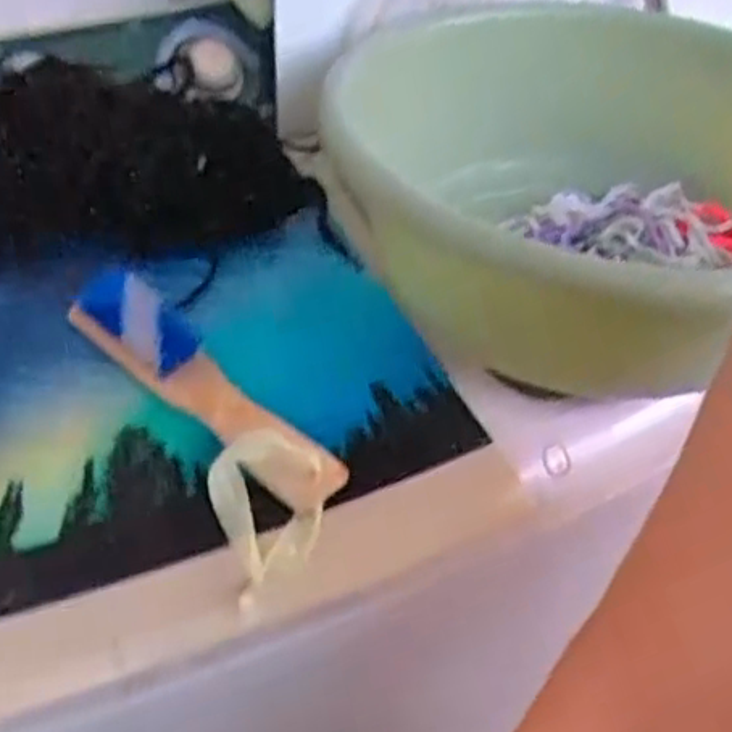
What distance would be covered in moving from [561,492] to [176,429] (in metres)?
0.243

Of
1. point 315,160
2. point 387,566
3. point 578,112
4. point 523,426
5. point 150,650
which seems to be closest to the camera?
point 150,650

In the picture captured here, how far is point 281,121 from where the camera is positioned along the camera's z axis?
712mm

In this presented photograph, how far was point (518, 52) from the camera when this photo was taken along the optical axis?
76.7 cm

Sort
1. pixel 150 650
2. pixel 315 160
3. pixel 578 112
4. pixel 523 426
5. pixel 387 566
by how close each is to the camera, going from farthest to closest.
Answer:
pixel 578 112 > pixel 315 160 > pixel 523 426 > pixel 387 566 > pixel 150 650

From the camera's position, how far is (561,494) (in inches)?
23.56

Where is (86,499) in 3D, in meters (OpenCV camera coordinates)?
(-0.156, 0.074, 0.526)

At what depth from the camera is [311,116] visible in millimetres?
727

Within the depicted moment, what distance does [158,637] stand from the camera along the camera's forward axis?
1.589 feet

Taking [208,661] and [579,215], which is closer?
[208,661]

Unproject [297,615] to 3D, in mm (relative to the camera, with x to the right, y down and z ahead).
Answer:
(-37, 134, 510)

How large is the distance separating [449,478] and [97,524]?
0.671 ft

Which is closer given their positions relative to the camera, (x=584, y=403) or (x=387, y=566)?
(x=387, y=566)

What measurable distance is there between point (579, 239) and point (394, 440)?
231mm

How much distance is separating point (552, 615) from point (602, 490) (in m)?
0.115

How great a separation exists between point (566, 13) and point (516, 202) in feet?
0.533

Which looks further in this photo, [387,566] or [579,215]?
[579,215]

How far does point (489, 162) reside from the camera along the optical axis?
0.780 m

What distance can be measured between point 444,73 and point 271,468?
1.225 ft

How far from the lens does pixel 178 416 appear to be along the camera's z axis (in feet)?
1.867

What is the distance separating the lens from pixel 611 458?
0.609 metres

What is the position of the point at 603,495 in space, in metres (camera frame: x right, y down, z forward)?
(0.152, 0.083, 0.607)

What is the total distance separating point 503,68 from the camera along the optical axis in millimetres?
763
